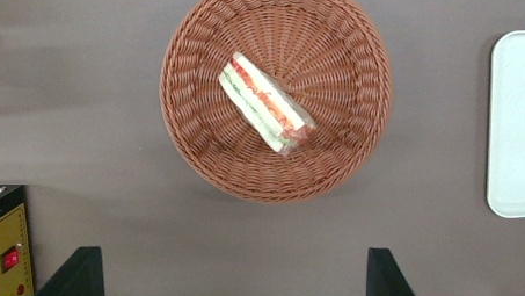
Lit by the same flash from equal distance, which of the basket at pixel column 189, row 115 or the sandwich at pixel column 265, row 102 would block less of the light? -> The sandwich.
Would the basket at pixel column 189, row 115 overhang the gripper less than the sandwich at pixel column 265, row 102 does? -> No.
